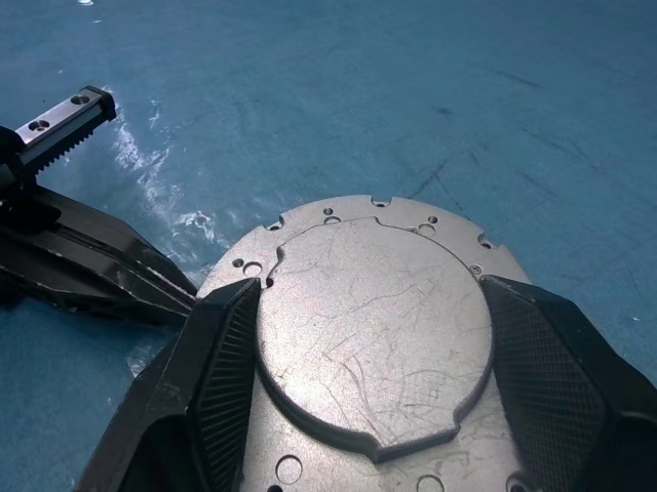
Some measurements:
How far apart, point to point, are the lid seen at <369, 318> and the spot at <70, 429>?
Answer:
3.9 in
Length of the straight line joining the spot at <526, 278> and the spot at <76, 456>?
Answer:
5.4 in
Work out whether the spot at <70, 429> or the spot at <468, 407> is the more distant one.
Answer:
The spot at <70, 429>
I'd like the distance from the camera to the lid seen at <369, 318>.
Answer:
3.8 in
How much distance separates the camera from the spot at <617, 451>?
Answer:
2.4 in
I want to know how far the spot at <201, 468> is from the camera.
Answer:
2.6 in
